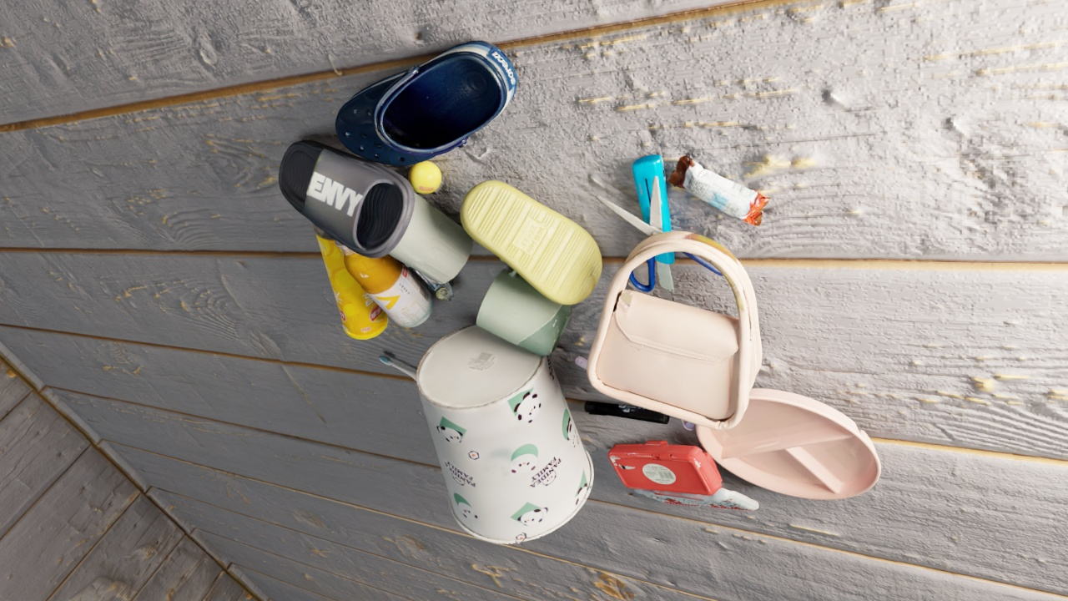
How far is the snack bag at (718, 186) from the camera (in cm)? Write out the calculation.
Edges: (675, 168), (762, 214)
True span parallel to the image plane: about 9.9 cm
Apparent span = sqrt((762 - 675)^2 + (214 - 168)^2) = 98 px
Focal length: about 770 px
Depth = focal length * true span / apparent span = 770 * 9.9 / 98 = 77.8 cm
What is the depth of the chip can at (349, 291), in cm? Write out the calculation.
Edges: (315, 228), (385, 329)
True span parallel to the image plane: about 18.2 cm
Apparent span = sqrt((385 - 315)^2 + (329 - 228)^2) = 123 px
Depth = focal length * true span / apparent span = 770 * 18.2 / 123 = 113.9 cm
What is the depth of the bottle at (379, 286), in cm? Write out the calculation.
Edges: (339, 245), (418, 326)
True span parallel to the image plane: about 15.8 cm
Apparent span = sqrt((418 - 339)^2 + (326 - 245)^2) = 113 px
Depth = focal length * true span / apparent span = 770 * 15.8 / 113 = 107.7 cm
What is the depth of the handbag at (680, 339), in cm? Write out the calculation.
Edges: (712, 240), (658, 412)
True span parallel to the image plane: about 20.4 cm
Apparent span = sqrt((712 - 658)^2 + (412 - 240)^2) = 180 px
Depth = focal length * true span / apparent span = 770 * 20.4 / 180 = 87.3 cm
